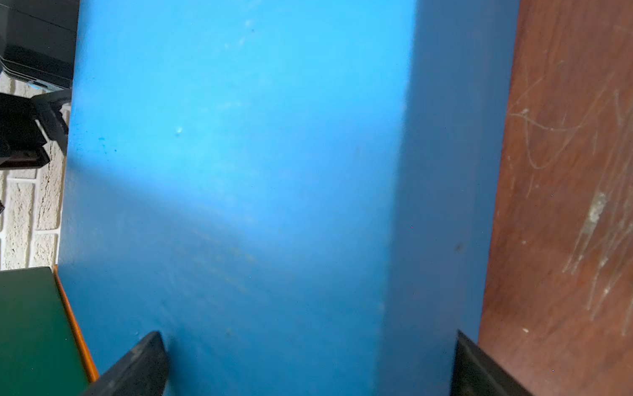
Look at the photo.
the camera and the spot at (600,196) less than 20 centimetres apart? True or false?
true
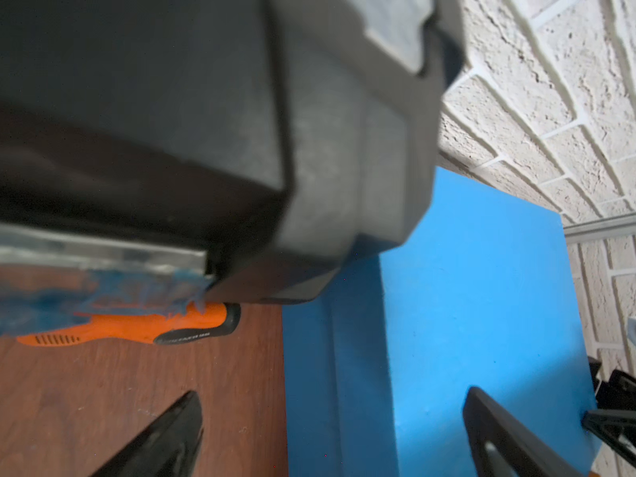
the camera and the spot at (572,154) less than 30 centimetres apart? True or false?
false
